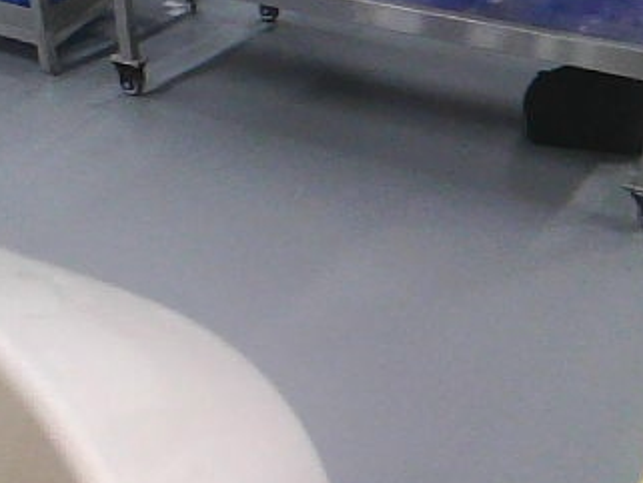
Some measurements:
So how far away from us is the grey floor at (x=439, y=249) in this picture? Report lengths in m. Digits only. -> 2.06
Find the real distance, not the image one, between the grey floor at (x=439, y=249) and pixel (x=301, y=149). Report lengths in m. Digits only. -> 0.53
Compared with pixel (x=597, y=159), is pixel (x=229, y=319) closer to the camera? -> Yes.
